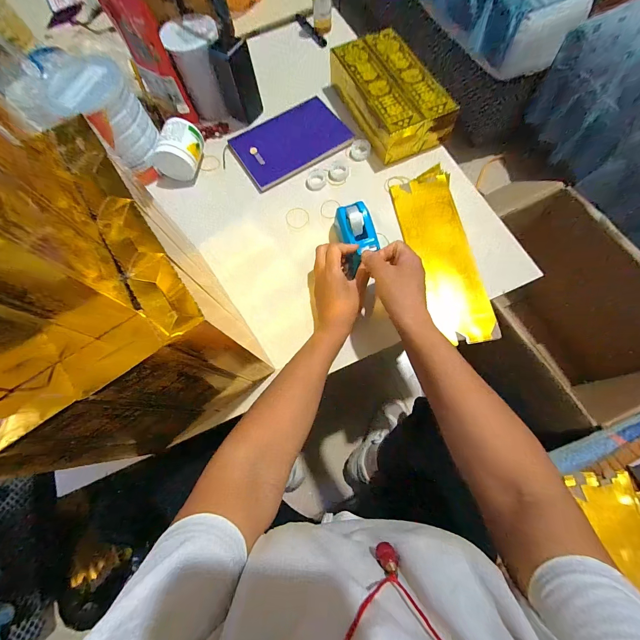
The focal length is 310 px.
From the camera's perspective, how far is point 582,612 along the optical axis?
7.55 inches

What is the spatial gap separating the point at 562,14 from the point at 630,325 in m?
0.854

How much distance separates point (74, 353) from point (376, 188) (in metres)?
0.521

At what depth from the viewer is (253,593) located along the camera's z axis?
0.182 metres

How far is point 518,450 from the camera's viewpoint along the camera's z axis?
29.7cm

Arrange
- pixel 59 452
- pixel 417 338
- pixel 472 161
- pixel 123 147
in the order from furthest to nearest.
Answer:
pixel 472 161, pixel 123 147, pixel 417 338, pixel 59 452

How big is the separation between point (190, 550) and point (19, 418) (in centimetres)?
15.0

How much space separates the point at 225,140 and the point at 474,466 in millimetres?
695

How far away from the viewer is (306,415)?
1.176 feet

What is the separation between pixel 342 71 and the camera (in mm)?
596

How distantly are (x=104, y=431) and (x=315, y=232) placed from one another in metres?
0.417

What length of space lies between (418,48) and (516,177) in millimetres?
560

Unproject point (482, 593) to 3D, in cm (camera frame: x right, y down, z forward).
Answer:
(10.9, 18.3, 20.6)

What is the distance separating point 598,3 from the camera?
84.9 centimetres

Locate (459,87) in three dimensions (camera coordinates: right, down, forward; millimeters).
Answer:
(478, -795, 1053)

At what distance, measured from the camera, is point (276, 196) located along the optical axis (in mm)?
582

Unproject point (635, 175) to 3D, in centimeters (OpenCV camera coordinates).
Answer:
(85.4, -39.1, 83.4)

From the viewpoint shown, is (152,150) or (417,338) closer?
(417,338)

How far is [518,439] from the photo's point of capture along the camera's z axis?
302 millimetres

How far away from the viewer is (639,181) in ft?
2.734

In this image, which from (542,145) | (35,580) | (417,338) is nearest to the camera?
(417,338)

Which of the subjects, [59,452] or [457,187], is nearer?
[59,452]
